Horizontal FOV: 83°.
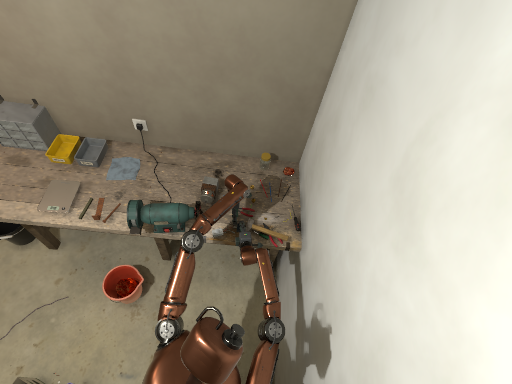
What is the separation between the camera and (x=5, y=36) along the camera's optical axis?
1425 mm

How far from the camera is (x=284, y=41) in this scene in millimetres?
1366

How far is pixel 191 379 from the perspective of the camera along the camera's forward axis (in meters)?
0.94

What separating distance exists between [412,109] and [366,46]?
47.4 cm

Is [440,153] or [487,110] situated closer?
[487,110]

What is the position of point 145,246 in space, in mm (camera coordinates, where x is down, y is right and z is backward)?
(476, -965, -2534)

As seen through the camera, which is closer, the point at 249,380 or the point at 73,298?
the point at 249,380

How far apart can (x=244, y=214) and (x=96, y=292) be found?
1.45 metres

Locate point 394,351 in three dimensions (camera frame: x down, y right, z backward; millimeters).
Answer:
(374, 325, -681)

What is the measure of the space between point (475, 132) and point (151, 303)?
92.63 inches

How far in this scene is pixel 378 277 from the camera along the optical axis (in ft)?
2.60

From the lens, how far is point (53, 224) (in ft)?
5.28

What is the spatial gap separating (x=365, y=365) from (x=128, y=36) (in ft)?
5.38

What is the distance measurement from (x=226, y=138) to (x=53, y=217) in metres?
1.10

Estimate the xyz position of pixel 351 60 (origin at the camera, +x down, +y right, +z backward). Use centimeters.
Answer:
(-54.7, 39.7, -120.7)

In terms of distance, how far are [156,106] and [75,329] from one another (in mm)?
1725

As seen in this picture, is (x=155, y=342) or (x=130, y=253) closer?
(x=155, y=342)

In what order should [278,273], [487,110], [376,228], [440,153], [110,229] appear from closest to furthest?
[487,110] → [440,153] → [376,228] → [110,229] → [278,273]

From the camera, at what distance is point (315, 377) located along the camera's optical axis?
1.21 meters

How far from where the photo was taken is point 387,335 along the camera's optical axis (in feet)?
2.35

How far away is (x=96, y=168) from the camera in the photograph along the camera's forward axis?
6.019 feet

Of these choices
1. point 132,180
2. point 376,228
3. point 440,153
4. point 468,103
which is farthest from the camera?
point 132,180

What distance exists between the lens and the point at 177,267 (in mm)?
1274
